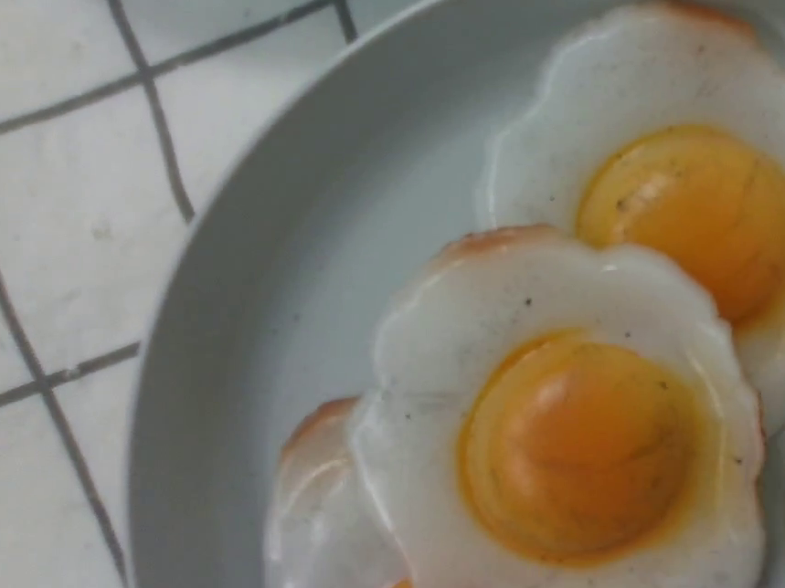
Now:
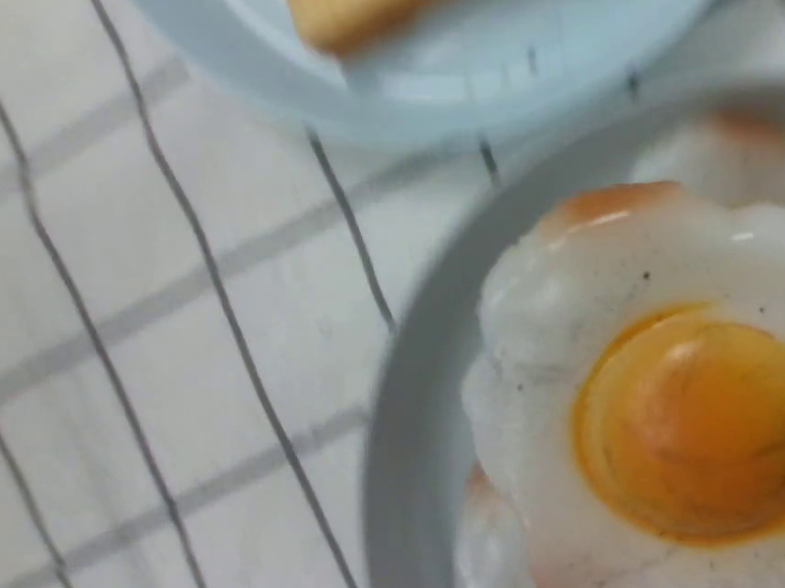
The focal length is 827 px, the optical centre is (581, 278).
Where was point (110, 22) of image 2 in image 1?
out of view
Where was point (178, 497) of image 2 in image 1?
out of view
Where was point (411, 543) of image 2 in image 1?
[195, 522]
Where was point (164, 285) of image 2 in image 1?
out of view
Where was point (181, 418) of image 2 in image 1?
out of view
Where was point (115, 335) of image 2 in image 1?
out of view
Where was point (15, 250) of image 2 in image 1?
out of view
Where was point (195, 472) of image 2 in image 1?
out of view
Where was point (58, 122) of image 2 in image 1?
out of view
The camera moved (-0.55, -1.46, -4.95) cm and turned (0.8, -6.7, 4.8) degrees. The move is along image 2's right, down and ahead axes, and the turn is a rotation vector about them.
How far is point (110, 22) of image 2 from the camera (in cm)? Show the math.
In image 1: out of view, so can't triangulate
Estimated depth ≈ 22.0 cm
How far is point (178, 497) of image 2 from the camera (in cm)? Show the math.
In image 1: out of view, so can't triangulate
Estimated depth ≈ 22.4 cm
